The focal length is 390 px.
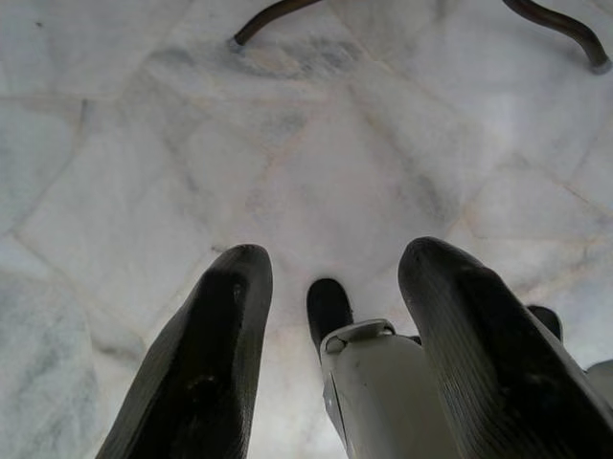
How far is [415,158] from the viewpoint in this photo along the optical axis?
682mm

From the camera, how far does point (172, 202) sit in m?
0.698

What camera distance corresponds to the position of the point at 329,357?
35.7cm

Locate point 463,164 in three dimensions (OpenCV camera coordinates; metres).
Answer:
(0.269, -0.109, 0.677)

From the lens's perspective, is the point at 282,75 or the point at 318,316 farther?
the point at 282,75

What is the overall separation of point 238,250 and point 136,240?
66.7 cm

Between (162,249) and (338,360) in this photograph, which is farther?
(162,249)

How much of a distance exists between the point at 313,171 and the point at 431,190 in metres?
0.207

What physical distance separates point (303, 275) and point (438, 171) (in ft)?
0.971

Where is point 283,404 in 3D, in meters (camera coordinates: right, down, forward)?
(-0.042, 0.293, 0.642)

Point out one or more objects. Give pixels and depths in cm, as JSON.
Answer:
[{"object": "tiled floor", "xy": [317, 163], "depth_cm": 68.9}]

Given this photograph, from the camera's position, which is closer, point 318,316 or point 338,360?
point 338,360

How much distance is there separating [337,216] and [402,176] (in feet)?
0.439

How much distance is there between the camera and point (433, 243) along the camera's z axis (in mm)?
97

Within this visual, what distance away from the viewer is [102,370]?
67.1 centimetres

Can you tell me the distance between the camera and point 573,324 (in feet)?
2.074

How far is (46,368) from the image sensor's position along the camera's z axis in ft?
2.232

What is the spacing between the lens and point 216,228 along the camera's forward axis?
687mm
